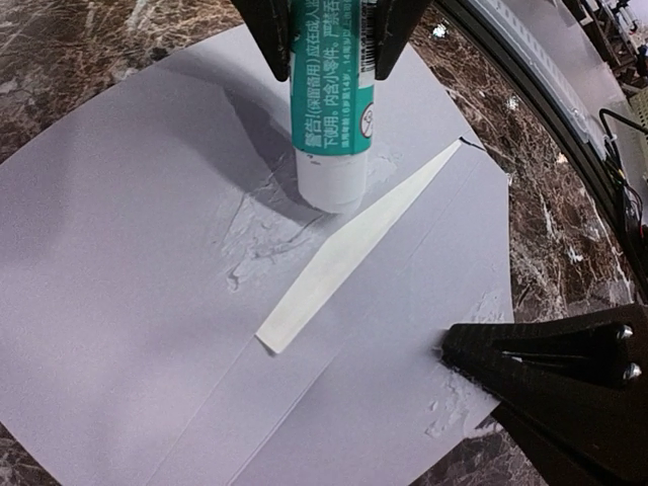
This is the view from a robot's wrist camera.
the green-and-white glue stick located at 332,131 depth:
8 cm.
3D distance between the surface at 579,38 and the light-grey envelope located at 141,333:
69 cm.
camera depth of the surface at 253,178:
10 cm.
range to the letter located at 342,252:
11 cm.
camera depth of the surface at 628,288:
29 cm.
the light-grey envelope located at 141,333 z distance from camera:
8 cm.
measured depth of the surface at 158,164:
9 cm.
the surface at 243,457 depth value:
9 cm.
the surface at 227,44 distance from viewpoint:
11 cm.
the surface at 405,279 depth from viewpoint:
12 cm.
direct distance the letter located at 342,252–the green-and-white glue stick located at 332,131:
4 cm.
